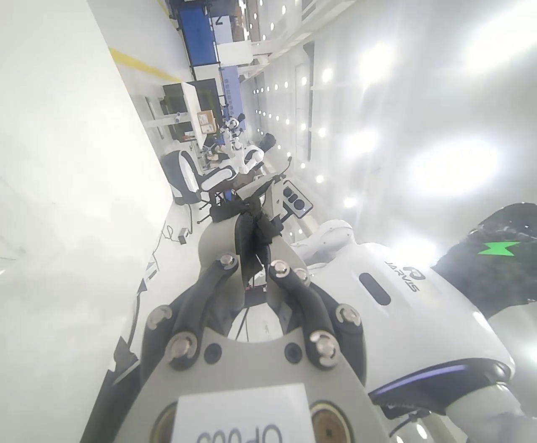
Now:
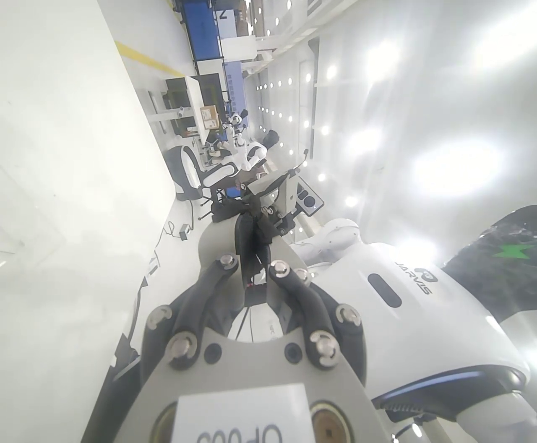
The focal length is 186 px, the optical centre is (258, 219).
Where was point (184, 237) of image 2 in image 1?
[183, 241]
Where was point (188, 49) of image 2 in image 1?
[185, 55]
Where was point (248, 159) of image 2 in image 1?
[245, 162]
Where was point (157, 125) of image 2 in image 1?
[154, 131]
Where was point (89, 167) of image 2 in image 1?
[86, 175]
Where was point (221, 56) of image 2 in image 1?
[218, 61]
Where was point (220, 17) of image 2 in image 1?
[215, 23]
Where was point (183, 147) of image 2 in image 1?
[181, 152]
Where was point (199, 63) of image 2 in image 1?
[195, 68]
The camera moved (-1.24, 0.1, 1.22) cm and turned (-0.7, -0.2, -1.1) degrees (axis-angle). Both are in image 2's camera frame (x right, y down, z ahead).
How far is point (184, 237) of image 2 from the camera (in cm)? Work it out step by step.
In image 1: (183, 241)
Lens distortion: small
Corrected for the turn = (183, 241) rotated by (0.7, 0.2, 1.1) degrees = (183, 237)
Parallax in x = 183 − 184 = -1 px, too small to triangulate
Depth by eye ≈ 240.9 cm
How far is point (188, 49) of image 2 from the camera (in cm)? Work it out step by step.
In image 1: (185, 55)
Lens distortion: small
Corrected for the turn = (185, 55) rotated by (0.7, 0.2, 1.1) degrees = (188, 50)
Parallax in y = 50 − 49 = 1 px, too small to triangulate
Depth by eye ≈ 488.8 cm
